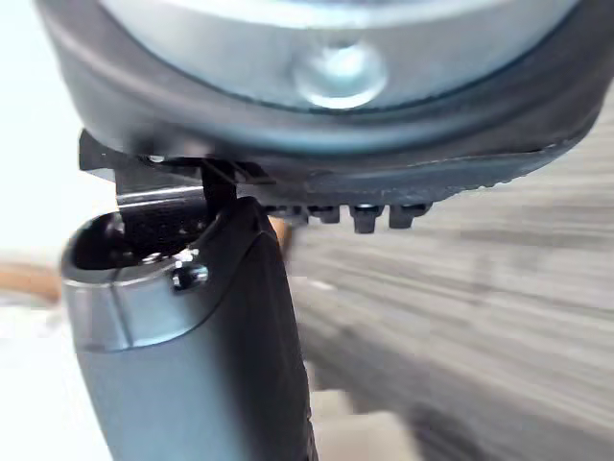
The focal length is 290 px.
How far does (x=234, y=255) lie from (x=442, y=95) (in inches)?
2.10

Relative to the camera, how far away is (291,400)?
0.245ft

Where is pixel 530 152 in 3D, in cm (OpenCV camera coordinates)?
(4.9, -1.8, 6.5)

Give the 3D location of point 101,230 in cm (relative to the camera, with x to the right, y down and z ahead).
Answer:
(-4.6, -0.1, 6.2)

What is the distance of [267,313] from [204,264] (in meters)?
0.021

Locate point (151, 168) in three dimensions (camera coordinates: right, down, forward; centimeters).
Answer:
(-3.5, -1.4, 6.3)

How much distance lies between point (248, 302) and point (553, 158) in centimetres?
7.8

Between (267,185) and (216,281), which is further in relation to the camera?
(267,185)

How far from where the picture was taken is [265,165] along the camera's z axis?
6.6 centimetres

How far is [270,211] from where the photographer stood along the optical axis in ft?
0.332

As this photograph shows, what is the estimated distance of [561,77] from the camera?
0.180ft

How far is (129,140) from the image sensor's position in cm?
5.8

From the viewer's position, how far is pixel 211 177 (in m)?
0.066

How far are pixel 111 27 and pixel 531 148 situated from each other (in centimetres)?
8.3

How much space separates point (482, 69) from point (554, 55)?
0.013 metres

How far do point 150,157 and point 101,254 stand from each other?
2.3cm

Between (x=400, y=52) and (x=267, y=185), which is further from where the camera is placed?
(x=267, y=185)

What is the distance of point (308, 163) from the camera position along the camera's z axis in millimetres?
64

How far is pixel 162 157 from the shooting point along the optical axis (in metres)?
0.063

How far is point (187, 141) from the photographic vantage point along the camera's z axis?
0.194 ft
